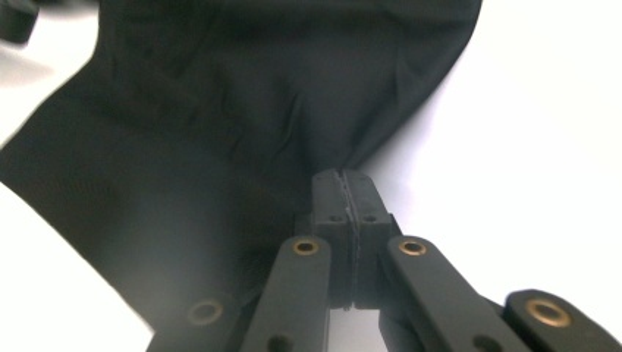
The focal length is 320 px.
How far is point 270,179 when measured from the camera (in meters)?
0.147

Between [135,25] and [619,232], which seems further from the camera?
[135,25]

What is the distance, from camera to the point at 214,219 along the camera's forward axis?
13.4 centimetres

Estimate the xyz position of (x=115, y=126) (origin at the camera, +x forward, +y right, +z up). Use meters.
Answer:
(0.165, -0.102, 0.025)

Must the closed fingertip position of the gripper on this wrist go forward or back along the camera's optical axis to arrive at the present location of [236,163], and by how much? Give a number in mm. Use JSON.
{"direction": "forward", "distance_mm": 41}

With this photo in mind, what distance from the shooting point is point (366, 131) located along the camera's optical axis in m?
0.162

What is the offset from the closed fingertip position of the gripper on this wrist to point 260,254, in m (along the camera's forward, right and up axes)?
(0.011, -0.028, -0.024)

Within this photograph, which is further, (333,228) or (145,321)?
(145,321)

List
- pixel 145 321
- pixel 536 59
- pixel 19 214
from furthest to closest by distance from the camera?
1. pixel 536 59
2. pixel 19 214
3. pixel 145 321

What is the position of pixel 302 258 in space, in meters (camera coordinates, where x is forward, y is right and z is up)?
(0.067, -0.002, -0.017)

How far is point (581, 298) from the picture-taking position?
128mm

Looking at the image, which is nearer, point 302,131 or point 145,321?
point 145,321

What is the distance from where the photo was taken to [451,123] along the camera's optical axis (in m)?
0.172

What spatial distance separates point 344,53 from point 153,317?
153 mm

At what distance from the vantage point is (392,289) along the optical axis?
0.220 ft

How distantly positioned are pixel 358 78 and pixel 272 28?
0.056 m

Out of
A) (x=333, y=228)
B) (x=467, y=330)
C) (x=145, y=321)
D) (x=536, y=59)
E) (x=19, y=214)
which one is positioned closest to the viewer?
(x=467, y=330)

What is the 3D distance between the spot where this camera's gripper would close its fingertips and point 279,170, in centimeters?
4.5

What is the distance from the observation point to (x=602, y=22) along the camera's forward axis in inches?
8.11

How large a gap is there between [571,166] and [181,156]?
0.193 meters

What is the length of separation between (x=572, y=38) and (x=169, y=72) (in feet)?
0.808

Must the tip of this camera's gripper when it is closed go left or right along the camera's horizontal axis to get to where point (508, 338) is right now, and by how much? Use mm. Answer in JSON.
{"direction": "right", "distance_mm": 20}

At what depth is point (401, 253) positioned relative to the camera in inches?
2.67

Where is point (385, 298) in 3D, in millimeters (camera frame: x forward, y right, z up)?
(74, 17, -29)

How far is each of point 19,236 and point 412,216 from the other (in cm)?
18.3

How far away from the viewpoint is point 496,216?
0.146 meters

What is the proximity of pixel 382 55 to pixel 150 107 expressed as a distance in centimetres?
12.9
